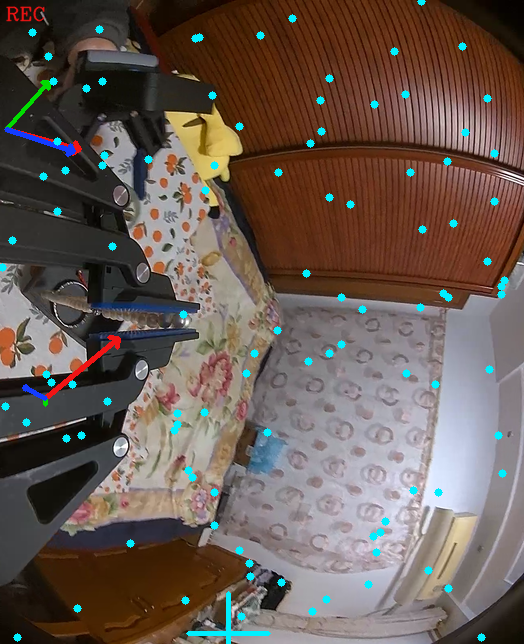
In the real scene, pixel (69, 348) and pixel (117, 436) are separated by 0.29 m, point to point.
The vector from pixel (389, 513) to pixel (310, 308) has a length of 1.99 m.
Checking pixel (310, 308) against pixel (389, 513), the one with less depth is pixel (389, 513).
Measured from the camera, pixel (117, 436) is 0.06 m away.
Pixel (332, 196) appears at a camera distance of 0.89 m.
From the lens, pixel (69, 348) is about 0.27 m away.
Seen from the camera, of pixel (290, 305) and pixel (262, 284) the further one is pixel (290, 305).
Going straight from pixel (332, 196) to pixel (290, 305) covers 1.62 m.
